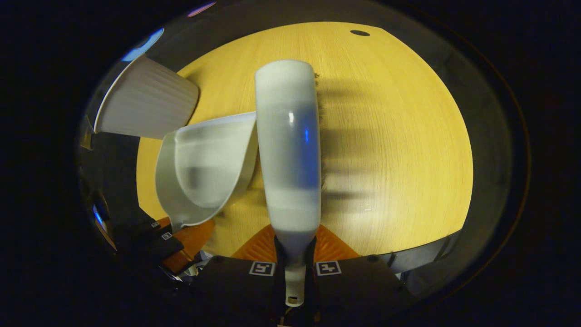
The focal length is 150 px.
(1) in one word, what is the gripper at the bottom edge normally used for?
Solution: grasping
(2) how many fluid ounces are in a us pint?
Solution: 16 fluid ounces
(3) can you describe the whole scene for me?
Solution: it's a fisheye view of a light wooden table with dark surroundings. a long white brush-like tool with a hole in its handle is in the middle, with a pale dustpan to its left and a ribbed white container behind that. orange gripper fingers with black and white markers show at the bottom.
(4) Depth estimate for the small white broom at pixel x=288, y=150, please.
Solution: It's 8.0cm away.
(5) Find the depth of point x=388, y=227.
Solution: 15.4cm from the camera.
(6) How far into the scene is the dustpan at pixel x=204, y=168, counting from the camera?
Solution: 20.4cm or so.
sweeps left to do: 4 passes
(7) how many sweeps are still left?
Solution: 4 passes
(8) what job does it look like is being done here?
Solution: sweeping a tabletop
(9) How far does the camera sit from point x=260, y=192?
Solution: Maybe 19.3cm.
